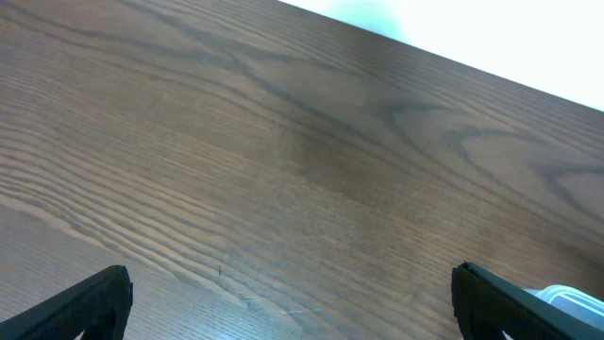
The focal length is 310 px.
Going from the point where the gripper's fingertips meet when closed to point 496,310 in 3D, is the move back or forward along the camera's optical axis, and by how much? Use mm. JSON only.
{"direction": "back", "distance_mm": 27}

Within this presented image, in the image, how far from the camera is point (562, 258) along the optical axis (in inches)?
12.81

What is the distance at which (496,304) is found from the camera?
69mm

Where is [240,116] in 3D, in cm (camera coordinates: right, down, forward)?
(-7.5, -6.3, 35.8)

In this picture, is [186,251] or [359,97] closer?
[186,251]

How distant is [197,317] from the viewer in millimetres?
302

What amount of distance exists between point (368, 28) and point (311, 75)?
0.099 m

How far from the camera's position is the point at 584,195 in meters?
0.343

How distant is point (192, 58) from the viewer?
1.236ft

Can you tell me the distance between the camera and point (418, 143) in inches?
13.97

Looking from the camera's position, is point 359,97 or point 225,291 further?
point 359,97

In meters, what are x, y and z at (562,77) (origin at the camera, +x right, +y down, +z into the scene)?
(0.323, -0.116, 0.378)

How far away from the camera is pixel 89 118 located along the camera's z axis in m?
0.353

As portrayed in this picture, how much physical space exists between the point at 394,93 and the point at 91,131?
0.359 metres

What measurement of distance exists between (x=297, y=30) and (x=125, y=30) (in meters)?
0.218

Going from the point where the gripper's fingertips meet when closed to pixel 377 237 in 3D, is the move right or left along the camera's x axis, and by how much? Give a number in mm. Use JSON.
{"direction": "right", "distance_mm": 80}

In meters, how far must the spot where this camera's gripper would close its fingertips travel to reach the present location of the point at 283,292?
0.234

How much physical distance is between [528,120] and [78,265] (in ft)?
1.734

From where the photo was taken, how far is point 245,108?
361mm

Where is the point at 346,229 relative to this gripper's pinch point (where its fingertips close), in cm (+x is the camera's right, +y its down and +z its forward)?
(4.6, 2.9, 23.2)

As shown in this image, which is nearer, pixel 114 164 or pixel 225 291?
pixel 225 291

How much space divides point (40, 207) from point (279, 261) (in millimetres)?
265

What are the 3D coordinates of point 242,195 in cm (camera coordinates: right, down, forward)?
(-6.8, 2.7, 33.4)

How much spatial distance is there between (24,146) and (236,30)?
27.9cm

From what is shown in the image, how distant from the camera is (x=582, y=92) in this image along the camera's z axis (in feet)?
1.227
